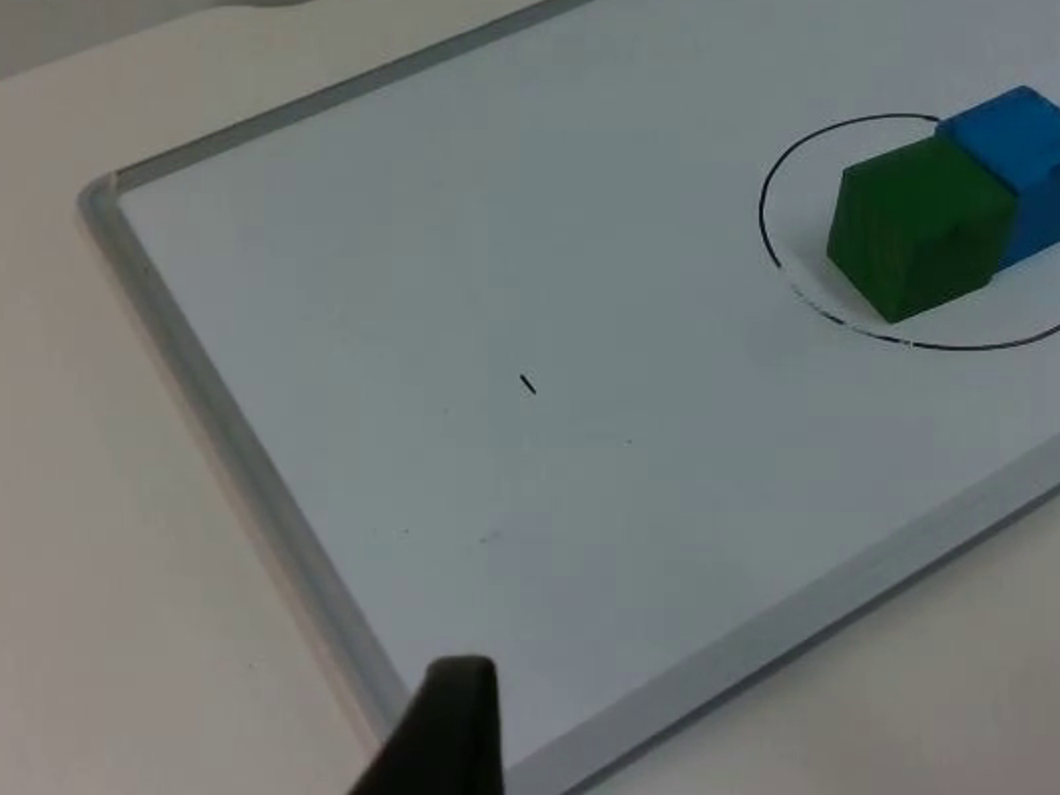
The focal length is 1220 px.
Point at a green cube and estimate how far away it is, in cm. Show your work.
Location: (921, 234)
Endpoints: (833, 261), (1008, 189)
Apparent size = √((1008 − 833)² + (261 − 189)²) = 189 px
Physical size ≈ 7.5 cm
Depth = focal length × physical size ÷ apparent size = 1220 × 7.5 ÷ 189 = 48.4 cm
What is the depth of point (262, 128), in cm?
63.4
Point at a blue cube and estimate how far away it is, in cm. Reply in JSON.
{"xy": [1019, 134], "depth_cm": 50.8}
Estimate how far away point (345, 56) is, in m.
0.677
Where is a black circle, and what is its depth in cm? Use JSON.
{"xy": [1041, 335], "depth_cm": 50.5}
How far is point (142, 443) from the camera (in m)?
0.503
